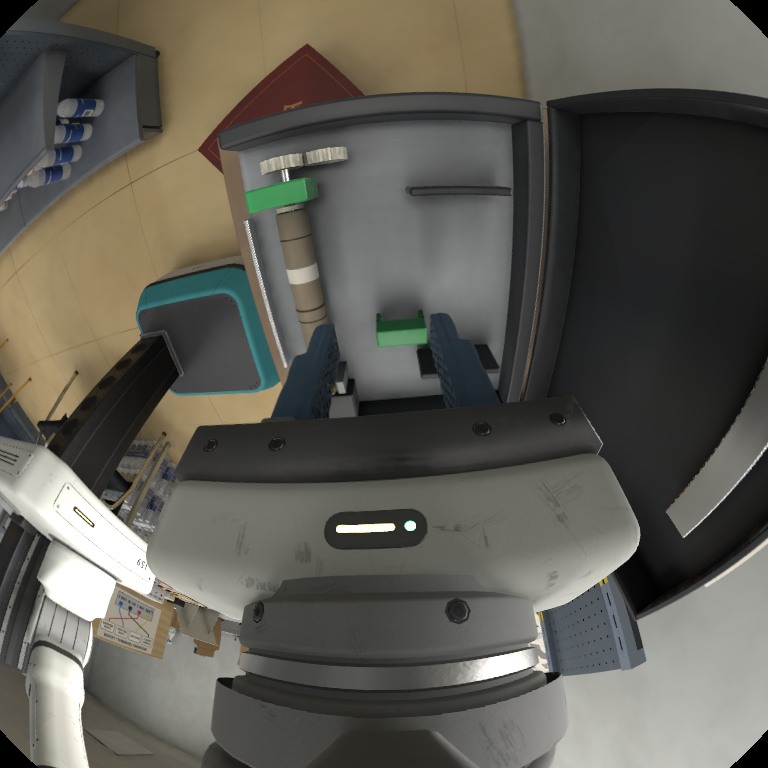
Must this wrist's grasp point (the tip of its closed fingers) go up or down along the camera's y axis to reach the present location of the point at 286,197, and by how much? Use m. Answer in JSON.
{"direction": "up", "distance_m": 0.064}

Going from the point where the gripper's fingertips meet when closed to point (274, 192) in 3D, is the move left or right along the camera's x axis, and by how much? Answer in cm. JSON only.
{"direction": "left", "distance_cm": 5.3}

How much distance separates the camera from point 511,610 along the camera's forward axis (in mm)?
38

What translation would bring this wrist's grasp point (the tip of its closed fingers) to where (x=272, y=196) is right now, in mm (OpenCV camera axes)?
(-54, -65, -36)

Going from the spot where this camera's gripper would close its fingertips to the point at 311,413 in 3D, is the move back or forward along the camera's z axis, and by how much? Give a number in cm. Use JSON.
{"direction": "back", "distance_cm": 5.7}

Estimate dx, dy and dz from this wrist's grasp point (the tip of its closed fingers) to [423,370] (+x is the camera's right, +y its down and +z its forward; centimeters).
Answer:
(2.6, 1.7, 4.3)

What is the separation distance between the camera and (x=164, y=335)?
0.809 m

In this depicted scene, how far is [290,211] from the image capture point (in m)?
0.148

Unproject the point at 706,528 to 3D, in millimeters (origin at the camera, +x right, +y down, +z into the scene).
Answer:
(153, 69, 78)

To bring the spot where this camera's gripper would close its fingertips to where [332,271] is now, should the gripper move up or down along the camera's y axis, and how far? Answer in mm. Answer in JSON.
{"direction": "up", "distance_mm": 48}

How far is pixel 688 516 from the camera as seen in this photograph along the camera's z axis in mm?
80

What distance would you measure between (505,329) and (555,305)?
4.8 cm

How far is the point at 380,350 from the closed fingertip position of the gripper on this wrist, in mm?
69

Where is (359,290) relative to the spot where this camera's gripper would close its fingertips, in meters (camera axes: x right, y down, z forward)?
(-0.016, -0.037, 0.040)

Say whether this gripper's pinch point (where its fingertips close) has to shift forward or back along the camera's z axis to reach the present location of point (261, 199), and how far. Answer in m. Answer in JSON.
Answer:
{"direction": "back", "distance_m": 0.036}

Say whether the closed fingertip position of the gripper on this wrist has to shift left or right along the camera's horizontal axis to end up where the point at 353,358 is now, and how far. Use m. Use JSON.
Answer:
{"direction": "left", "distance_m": 0.023}

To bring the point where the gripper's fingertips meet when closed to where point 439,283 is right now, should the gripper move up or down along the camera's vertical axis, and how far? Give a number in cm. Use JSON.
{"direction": "up", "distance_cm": 4.1}

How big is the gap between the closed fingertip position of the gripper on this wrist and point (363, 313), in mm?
57

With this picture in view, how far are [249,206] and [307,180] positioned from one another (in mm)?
32
